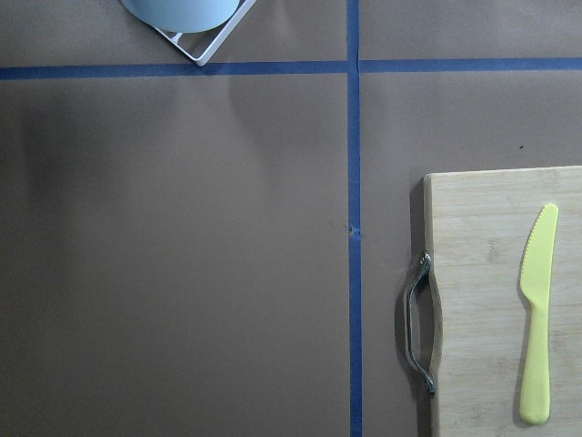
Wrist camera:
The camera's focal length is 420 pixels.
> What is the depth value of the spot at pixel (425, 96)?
34.2 cm.
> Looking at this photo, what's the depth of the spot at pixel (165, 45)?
34.1 cm.
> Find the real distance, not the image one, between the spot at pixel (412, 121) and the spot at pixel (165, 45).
20.9 cm.
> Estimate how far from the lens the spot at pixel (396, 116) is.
34.2 cm.
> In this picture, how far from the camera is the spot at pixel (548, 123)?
34.2 cm.
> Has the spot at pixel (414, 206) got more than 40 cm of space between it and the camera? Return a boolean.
False
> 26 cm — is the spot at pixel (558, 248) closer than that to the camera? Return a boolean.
False
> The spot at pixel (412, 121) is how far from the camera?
34.2 cm.
